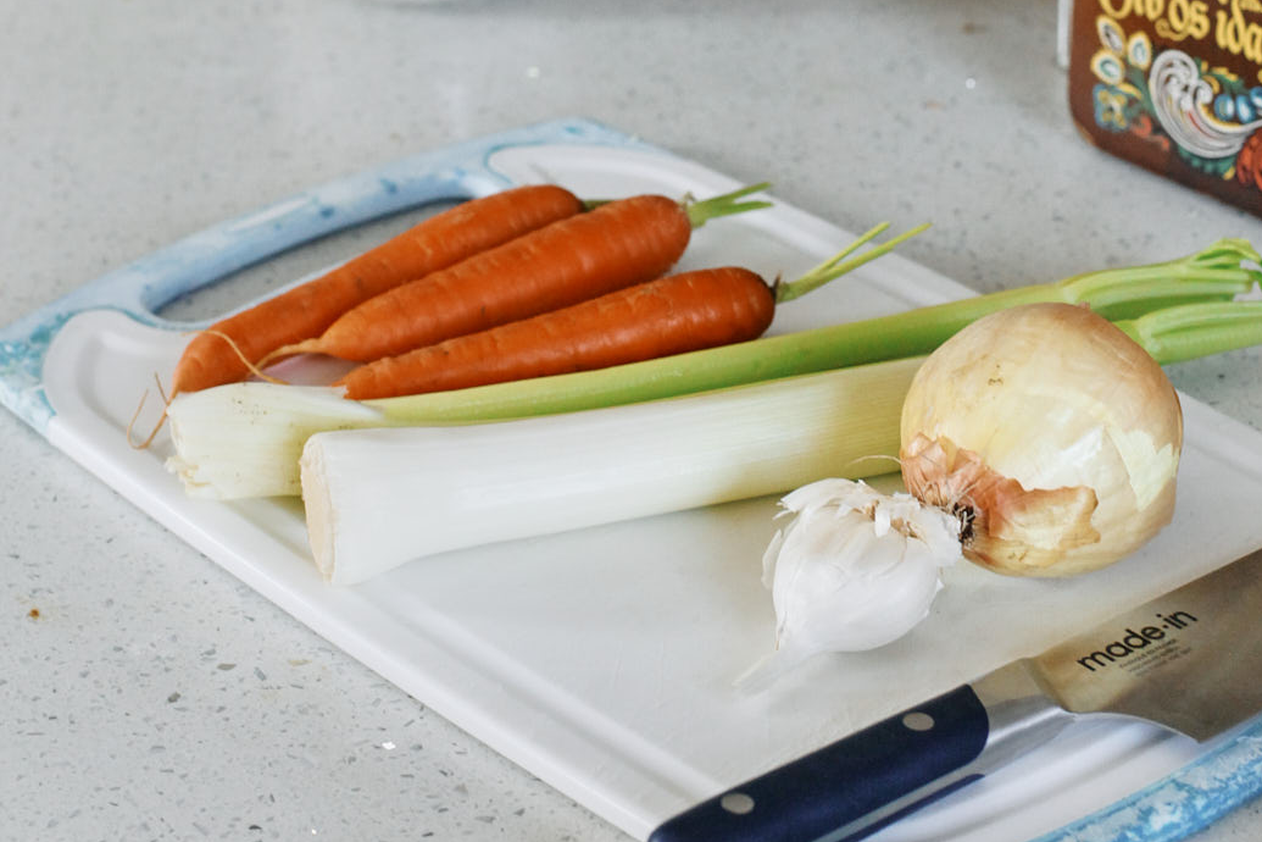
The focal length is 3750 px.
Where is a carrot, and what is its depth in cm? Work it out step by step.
Pixel: (610, 327)
Opposite edges: (345, 392), (919, 232)
Size in pixels = sqrt((919 - 345)**2 + (392 - 232)**2) = 596 px
Actual size ~ 18.4 cm
Depth = focal length * actual size / size in pixels = 3750 * 18.4 / 596 = 115.8 cm
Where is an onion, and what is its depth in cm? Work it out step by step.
Pixel: (1044, 439)
Opposite edges: (915, 375), (1171, 504)
Size in pixels = sqrt((1171 - 915)**2 + (504 - 375)**2) = 287 px
Actual size ~ 8.1 cm
Depth = focal length * actual size / size in pixels = 3750 * 8.1 / 287 = 105.8 cm
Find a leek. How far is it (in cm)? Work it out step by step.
Pixel: (288, 414)
Opposite edges: (176, 444), (1261, 287)
Size in pixels = sqrt((1261 - 176)**2 + (444 - 287)**2) = 1096 px
Actual size ~ 33.4 cm
Depth = focal length * actual size / size in pixels = 3750 * 33.4 / 1096 = 114.3 cm
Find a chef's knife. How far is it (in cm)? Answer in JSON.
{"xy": [1139, 664], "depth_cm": 102.2}
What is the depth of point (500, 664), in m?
1.049
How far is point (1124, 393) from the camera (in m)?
1.055
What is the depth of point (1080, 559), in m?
1.063
